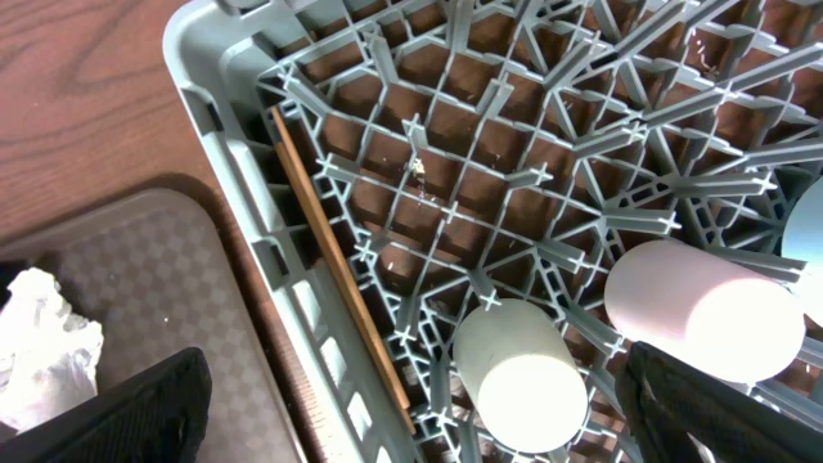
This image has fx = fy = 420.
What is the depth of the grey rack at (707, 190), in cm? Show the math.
True size ≈ 35.3 cm
Edges: (242, 230), (781, 230)
Size in the image = 781 - 242 = 539 px
Depth = focal length × true size / size in the image = 420 × 35.3 / 539 = 27.5 cm
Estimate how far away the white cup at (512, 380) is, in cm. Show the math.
True size ≈ 6.0 cm
Edges: (472, 401), (568, 352)
Size in the image = √((568 - 472)² + (401 - 352)²) = 108 px
Depth = focal length × true size / size in the image = 420 × 6.0 / 108 = 23.3 cm
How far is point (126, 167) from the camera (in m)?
0.342
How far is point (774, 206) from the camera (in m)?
0.291
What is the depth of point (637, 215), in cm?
27.3
